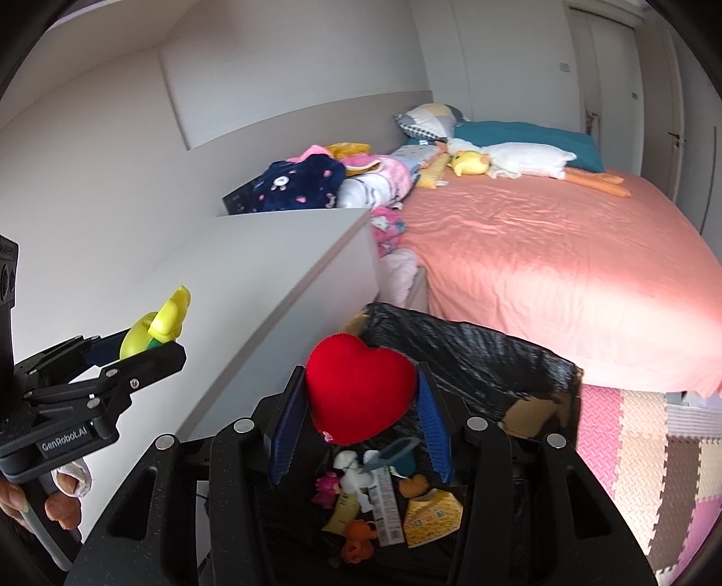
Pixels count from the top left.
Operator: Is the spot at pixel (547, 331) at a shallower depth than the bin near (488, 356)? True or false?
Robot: False
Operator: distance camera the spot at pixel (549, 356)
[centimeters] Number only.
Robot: 25.8
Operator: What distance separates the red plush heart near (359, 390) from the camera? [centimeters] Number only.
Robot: 10.2
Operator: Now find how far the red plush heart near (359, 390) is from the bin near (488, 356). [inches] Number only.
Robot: 10.9
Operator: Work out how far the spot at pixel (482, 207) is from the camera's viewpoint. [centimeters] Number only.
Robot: 97.5
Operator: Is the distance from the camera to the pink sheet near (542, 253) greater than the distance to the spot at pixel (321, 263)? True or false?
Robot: True
